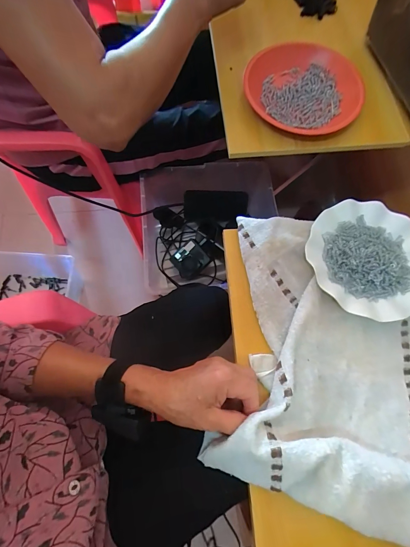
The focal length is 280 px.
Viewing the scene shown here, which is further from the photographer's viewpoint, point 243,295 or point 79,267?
point 79,267

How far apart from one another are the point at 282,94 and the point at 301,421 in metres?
0.503

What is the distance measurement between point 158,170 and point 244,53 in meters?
0.298

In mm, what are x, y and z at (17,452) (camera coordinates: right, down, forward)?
(-182, 174, 273)

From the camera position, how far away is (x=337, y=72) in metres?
0.483

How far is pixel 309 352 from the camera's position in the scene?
0.369 m

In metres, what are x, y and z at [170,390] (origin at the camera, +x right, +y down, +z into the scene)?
(-0.036, 0.124, 0.299)

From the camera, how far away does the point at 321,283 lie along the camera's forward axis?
39.3cm

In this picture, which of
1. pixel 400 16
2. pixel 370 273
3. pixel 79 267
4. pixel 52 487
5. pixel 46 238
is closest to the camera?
pixel 52 487

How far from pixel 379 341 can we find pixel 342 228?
172mm

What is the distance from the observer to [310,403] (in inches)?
13.62

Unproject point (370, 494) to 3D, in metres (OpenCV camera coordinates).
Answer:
(0.175, 0.234, 0.298)

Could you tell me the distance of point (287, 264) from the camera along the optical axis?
42.0cm

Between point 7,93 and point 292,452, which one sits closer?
point 292,452

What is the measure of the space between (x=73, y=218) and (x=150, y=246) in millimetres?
385

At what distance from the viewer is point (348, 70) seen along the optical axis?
46.7 centimetres

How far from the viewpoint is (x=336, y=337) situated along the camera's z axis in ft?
1.275

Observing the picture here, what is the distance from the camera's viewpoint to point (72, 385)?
320mm

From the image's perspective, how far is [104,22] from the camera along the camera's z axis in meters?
0.653

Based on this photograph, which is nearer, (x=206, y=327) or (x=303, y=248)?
(x=303, y=248)

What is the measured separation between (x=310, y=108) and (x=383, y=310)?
0.347 metres

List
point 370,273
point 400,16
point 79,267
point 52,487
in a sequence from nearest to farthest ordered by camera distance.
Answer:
point 52,487 < point 370,273 < point 400,16 < point 79,267

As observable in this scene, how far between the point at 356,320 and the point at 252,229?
196 mm
